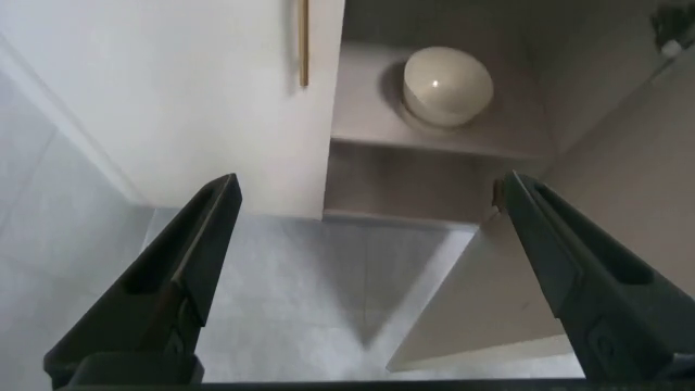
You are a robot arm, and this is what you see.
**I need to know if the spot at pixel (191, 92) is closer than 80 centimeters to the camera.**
Yep

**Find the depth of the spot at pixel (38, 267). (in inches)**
21.6 inches

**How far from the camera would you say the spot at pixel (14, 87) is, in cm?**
47.1 centimeters

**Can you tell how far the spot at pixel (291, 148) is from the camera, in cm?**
57.8 centimeters

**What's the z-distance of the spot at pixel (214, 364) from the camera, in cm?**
78.8 centimeters

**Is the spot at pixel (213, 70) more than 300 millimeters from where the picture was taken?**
Yep

